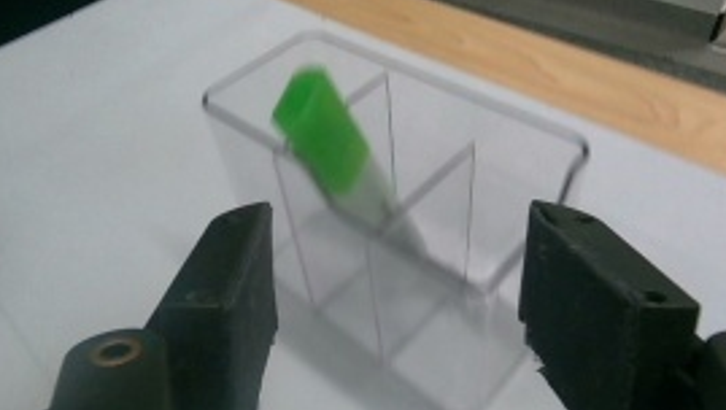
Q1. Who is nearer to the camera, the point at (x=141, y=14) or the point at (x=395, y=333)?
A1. The point at (x=395, y=333)

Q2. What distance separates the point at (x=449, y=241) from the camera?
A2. 25.0 cm

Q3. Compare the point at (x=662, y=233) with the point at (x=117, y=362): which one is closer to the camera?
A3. The point at (x=117, y=362)

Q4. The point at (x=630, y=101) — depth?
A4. 39.3 cm

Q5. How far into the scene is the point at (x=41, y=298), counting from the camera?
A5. 29.0 cm

